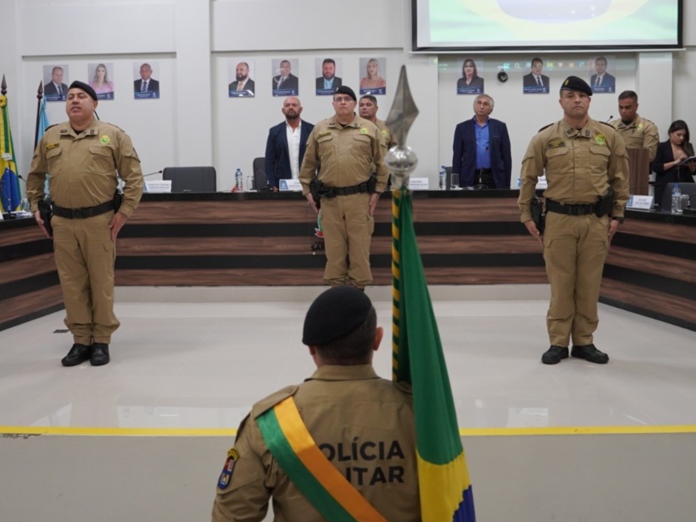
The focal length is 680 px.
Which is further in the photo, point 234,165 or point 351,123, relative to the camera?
point 234,165

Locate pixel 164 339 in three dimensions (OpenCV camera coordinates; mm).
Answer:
(-1208, 516, 4480)

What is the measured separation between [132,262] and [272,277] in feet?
4.03

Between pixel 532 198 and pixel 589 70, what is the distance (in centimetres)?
504

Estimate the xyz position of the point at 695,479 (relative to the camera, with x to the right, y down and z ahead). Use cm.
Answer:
(130, 82, 266)

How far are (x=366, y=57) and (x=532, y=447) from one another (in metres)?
6.44

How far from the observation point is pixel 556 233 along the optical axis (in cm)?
383

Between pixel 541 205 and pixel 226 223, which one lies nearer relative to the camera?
pixel 541 205

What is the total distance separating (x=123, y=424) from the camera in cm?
279

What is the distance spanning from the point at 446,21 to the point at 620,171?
4.72 metres

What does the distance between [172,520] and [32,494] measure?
1.80ft

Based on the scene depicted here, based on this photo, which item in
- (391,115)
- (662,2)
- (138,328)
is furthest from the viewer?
(662,2)

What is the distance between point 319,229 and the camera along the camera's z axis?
560cm

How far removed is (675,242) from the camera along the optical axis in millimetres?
4738

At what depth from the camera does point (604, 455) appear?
265cm

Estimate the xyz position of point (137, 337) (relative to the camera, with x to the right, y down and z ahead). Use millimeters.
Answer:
(-1404, 512, 4526)

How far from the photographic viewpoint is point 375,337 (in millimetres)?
1428

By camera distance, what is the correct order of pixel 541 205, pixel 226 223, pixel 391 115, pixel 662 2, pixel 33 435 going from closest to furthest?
pixel 391 115 → pixel 33 435 → pixel 541 205 → pixel 226 223 → pixel 662 2

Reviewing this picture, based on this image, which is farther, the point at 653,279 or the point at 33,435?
the point at 653,279

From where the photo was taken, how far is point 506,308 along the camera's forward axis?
5475 mm

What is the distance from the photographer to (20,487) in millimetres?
2576

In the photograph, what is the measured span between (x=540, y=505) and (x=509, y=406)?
1.86 feet

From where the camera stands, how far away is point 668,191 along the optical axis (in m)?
6.04
